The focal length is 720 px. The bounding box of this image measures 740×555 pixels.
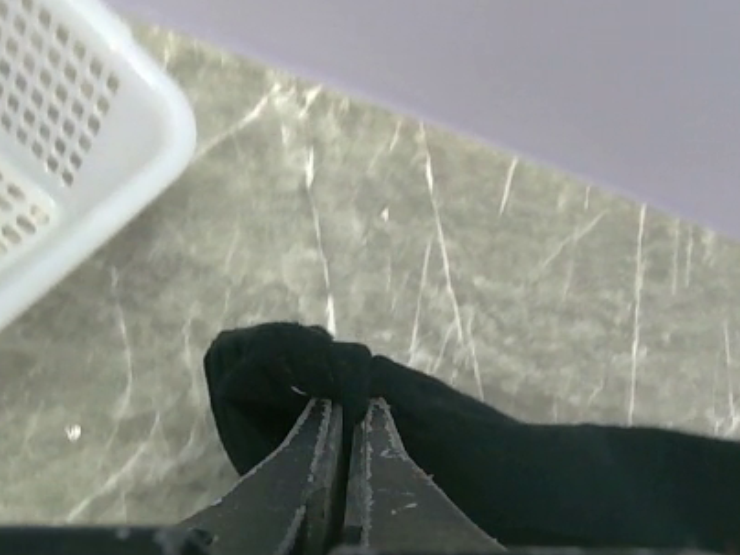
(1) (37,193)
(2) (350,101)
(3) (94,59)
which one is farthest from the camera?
(2) (350,101)

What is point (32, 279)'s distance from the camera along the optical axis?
27.0 cm

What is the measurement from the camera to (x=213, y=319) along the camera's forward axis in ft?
1.358

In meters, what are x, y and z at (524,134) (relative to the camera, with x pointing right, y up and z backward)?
(0.126, 0.116, -0.590)

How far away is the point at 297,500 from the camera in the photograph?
8.7 cm

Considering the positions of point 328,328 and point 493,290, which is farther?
point 493,290

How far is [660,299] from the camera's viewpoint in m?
0.621

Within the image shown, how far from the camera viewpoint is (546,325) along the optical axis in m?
0.541

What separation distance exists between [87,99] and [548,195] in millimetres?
381

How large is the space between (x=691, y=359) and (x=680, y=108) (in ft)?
0.691

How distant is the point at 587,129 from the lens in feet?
1.914

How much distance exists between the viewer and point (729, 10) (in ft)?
1.566

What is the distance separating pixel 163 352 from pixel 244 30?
23.3 centimetres

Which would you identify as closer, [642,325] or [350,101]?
[350,101]

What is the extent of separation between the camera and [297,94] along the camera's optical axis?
51.6 cm

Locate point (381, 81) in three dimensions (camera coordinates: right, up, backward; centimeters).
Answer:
(0.9, 14.4, -53.7)

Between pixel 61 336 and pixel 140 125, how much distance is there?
0.385 ft

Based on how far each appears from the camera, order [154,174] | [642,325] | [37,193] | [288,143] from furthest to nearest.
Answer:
[642,325]
[288,143]
[37,193]
[154,174]

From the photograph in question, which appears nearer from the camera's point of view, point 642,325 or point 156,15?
point 156,15

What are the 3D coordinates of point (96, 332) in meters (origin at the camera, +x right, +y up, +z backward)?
(-0.145, -0.029, -0.380)

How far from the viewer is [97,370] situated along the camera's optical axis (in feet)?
1.220

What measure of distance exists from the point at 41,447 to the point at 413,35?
1.142ft

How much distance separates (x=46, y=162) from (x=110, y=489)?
0.175 meters
